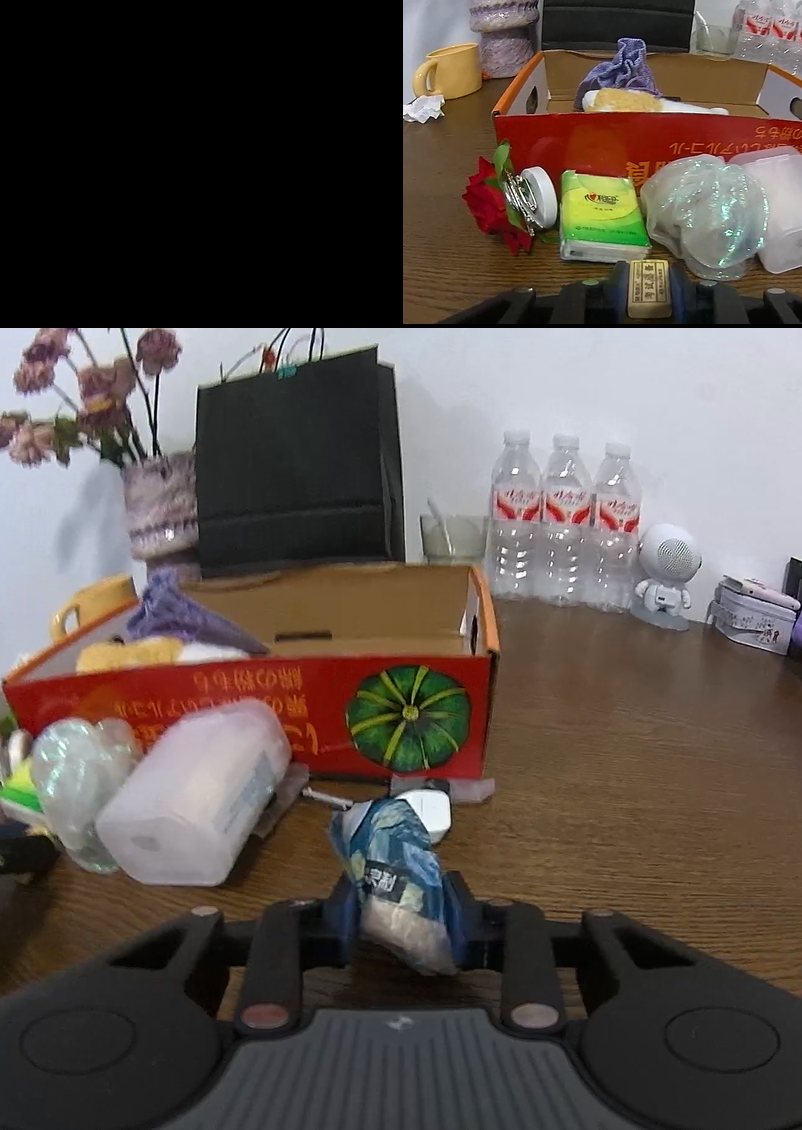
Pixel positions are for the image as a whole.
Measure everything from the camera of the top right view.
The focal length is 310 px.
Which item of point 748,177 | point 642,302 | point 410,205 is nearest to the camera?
point 642,302

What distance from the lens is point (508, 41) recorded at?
524mm

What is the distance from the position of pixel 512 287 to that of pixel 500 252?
31mm

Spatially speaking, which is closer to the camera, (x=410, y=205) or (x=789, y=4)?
(x=410, y=205)

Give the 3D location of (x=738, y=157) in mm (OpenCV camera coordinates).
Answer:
(98, -4, 211)

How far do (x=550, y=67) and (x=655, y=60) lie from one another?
139mm

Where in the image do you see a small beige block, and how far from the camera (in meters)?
(649, 288), 0.118 meters

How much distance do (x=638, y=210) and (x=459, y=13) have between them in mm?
648

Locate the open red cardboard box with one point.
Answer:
(693, 147)

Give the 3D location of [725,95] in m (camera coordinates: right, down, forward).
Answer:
(0.178, -0.101, 0.428)

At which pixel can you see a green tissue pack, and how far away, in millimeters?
(602, 218), 176 millimeters

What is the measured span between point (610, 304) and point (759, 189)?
0.338ft

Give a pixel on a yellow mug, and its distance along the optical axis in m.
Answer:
[451, 73], 0.446 m

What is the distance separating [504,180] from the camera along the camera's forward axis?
181mm

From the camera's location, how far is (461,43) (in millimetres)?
624

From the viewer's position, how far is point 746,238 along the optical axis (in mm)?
146

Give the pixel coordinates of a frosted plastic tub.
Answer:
(799, 210)

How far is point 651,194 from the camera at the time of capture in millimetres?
170

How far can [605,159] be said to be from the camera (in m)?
0.21

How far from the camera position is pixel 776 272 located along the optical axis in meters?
0.16

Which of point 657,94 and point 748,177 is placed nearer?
point 748,177

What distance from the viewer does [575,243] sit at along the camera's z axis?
16.2 centimetres

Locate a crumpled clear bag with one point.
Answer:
(706, 213)
